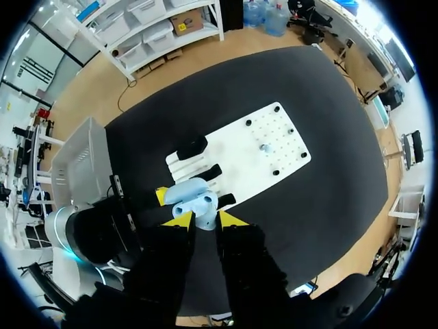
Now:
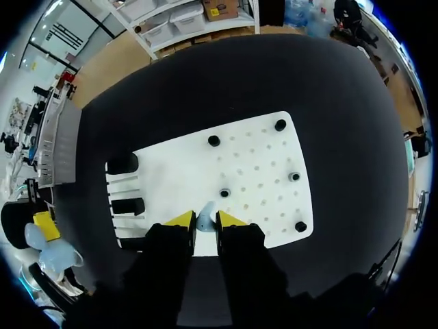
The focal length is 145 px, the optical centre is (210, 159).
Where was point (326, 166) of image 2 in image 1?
[305, 123]
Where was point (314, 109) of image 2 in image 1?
[290, 97]
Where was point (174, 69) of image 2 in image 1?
[202, 85]
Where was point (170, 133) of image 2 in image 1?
[218, 125]
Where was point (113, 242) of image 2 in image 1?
hidden
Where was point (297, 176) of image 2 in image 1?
[292, 130]
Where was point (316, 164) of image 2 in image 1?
[299, 124]
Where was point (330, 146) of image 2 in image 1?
[304, 113]
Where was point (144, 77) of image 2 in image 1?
[177, 93]
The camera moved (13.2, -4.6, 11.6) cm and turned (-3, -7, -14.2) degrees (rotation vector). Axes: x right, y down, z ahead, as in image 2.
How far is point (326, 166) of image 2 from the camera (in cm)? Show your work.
In image 1: (305, 123)
Lens distortion: too large to triangulate
Estimated depth ≈ 13.8 cm
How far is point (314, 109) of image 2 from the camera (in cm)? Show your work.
In image 1: (290, 97)
Lens distortion: too large to triangulate
Estimated depth ≈ 14.9 cm
